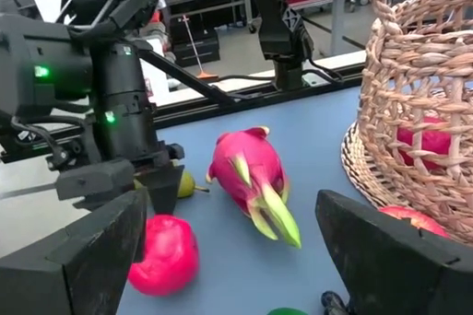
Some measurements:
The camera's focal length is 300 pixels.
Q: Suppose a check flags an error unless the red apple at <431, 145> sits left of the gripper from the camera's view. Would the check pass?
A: no
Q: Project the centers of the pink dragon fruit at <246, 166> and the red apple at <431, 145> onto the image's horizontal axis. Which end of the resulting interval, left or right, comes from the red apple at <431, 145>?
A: right
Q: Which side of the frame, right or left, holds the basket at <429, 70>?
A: right
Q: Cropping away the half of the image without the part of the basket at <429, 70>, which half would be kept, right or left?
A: right
